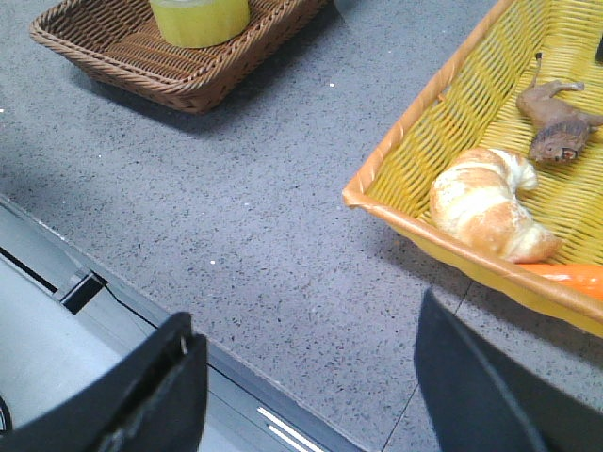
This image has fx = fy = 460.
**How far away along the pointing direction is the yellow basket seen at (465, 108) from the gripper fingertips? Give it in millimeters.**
314 millimeters.

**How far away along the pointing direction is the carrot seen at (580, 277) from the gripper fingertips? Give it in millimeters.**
162 millimeters.

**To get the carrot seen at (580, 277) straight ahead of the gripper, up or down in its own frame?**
Down.

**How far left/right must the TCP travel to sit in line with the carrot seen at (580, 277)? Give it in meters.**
0.171 meters to the right.

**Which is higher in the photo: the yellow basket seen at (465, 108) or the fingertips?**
The yellow basket seen at (465, 108).

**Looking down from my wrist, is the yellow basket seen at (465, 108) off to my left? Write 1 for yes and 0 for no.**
0

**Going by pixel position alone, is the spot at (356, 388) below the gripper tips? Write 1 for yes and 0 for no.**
1.

